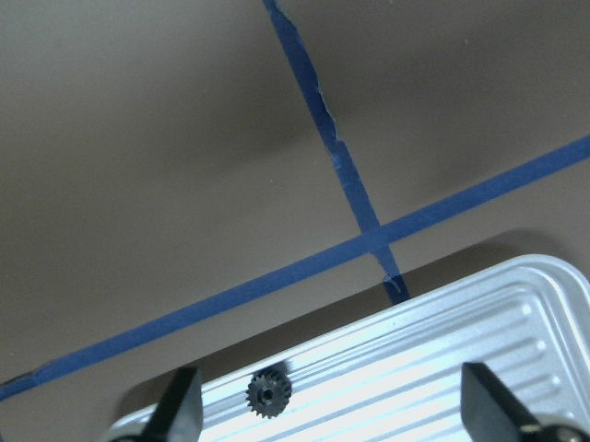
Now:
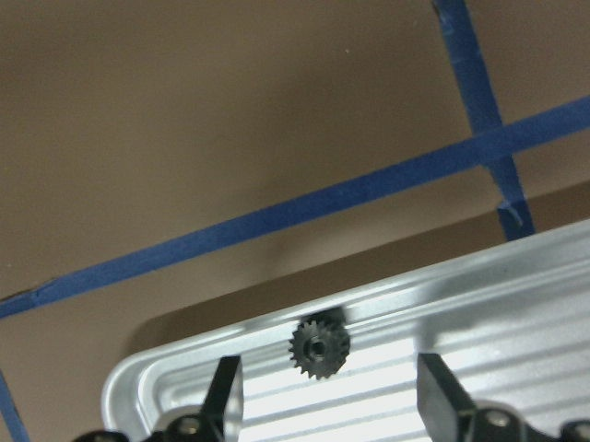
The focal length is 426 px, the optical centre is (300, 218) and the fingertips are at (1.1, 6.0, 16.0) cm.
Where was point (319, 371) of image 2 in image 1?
[269, 412]
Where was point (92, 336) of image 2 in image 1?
[87, 405]
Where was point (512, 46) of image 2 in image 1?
[379, 174]
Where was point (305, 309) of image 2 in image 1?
[257, 366]
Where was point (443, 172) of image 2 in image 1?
[345, 259]
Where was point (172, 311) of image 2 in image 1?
[153, 378]
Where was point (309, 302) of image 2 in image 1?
[259, 360]
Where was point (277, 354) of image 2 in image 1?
[237, 402]
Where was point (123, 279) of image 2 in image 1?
[110, 356]
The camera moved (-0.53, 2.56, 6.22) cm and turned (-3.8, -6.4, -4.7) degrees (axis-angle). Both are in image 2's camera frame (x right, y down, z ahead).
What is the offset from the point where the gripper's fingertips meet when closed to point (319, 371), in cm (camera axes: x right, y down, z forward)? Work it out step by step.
Match in image 1: (269, 412)
Lens distortion: small
With the camera's turn undone = (269, 412) rotated by (3.8, 6.4, 4.7) degrees = (303, 377)
Disparity in x = 303 - 319 = -16 px
Pixels from centre = 303 - 300 = 3 px
Depth = (focal length * move right - pixels from centre * move ahead) / disparity = (426 * (-0.53) - 3 * 6.22) / (-16) = (-225.78 - 18.66) / (-16) = -244.44 / (-16) = 15.3 cm
Right of the camera = (x - centre x) * depth / focal length = (319 - 300) * 15.3 / 426 = 0.7 cm
Down from the camera = (y - centre y) * depth / focal length = (371 - 218) * 15.3 / 426 = 5.5 cm
From the fingertips = (right, down, depth) - fingertips = (0.7, 5.5, 15.3) - (1.1, 6.0, 16.0) = (-0.4, -0.5, -0.7) cm
Would closing now pinch that exact spot? yes
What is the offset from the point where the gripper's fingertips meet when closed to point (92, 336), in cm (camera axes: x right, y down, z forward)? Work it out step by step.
Match in image 1: (87, 405)
Lens distortion: small
With the camera's turn undone = (87, 405) rotated by (3.8, 6.4, 4.7) degrees = (136, 349)
Disparity in x = 136 - 92 = 44 px
Pixels from centre = 136 - 300 = -164 px
Depth = (focal length * move right - pixels from centre * move ahead) / disparity = (426 * (-0.53) - (-164) * 6.22) / 44 = (-225.78 - (-1020.08)) / 44 = 794.3 / 44 = 18.1 cm
Right of the camera = (x - centre x) * depth / focal length = (92 - 300) * 18.1 / 426 = -8.8 cm
Down from the camera = (y - centre y) * depth / focal length = (336 - 218) * 18.1 / 426 = 5.0 cm
From the fingertips = (right, down, depth) - fingertips = (-8.8, 5.0, 18.1) - (1.1, 6.0, 16.0) = (-9.9, -1.0, 2.1) cm
Would closing now pinch that exact spot? no
